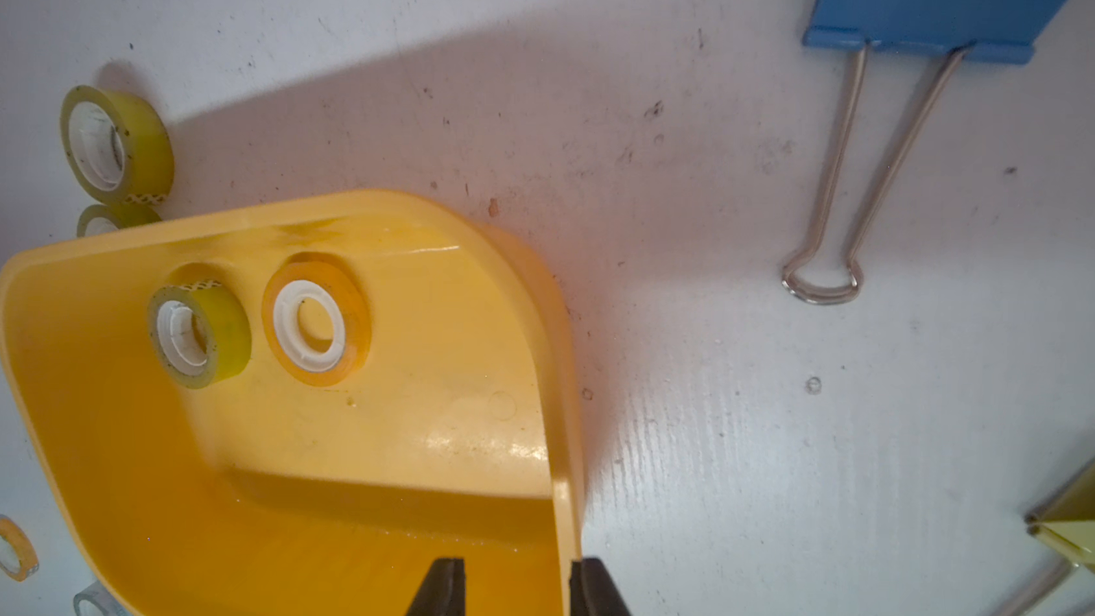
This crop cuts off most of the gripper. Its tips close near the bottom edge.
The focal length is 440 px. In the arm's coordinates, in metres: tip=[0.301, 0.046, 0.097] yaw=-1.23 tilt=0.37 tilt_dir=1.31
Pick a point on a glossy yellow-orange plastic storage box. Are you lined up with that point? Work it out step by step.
Glossy yellow-orange plastic storage box: at (263, 503)
Where the gripper would land: (559, 516)
Error right in the picture ≈ -0.192 m
Error up in the picture ≈ -0.080 m, ignoring height (the point only appears above the landing spot because of the viewpoint)
Picture right, in the arm's axes = (cos(yaw), sin(yaw)) = (cos(-1.23), sin(-1.23)) = (0.334, -0.942)
Picture up, in the arm's axes = (-sin(yaw), cos(yaw)) = (0.942, 0.334)
Move = error right · picture right + error up · picture up = -0.192 · (0.334, -0.942) + (-0.080) · (0.942, 0.334) = (-0.139, 0.154) m
Target = tip + move = (0.301, 0.046) + (-0.139, 0.154) = (0.162, 0.200) m
Length of the move = √((-0.139)² + 0.154²) = 0.207 m
Lined up (within 0.02 m)? 0.207 ≥ 0.02, so no
